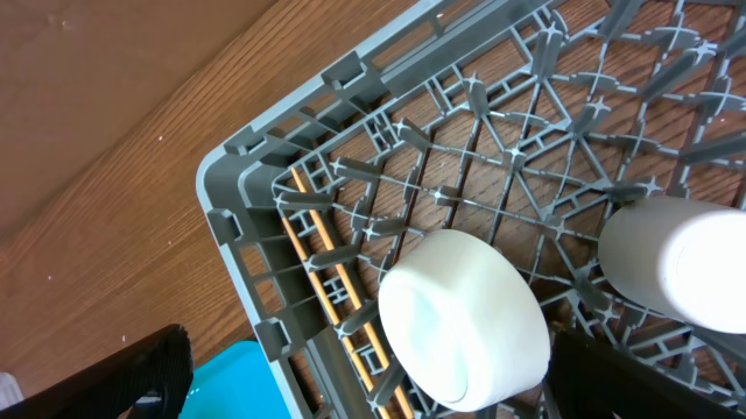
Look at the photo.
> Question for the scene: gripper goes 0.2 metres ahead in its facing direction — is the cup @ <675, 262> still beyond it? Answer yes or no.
No.
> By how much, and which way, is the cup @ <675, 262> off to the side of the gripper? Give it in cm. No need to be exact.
14 centimetres right.
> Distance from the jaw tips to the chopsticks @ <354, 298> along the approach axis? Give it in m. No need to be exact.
0.20 metres.
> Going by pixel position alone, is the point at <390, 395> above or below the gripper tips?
The point at <390, 395> appears below the gripper tips in the shot.
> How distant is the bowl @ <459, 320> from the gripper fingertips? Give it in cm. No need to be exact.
12 centimetres.
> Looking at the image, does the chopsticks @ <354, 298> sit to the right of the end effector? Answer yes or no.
No.
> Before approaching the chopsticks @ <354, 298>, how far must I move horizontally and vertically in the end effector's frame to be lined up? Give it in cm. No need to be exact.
1 centimetre left; 14 centimetres down.
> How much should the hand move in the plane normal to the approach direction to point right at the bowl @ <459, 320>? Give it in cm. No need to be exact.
Go 5 centimetres right and 7 centimetres down.
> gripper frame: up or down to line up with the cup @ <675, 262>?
Shift down.
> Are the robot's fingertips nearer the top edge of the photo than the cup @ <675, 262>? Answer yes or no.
No.
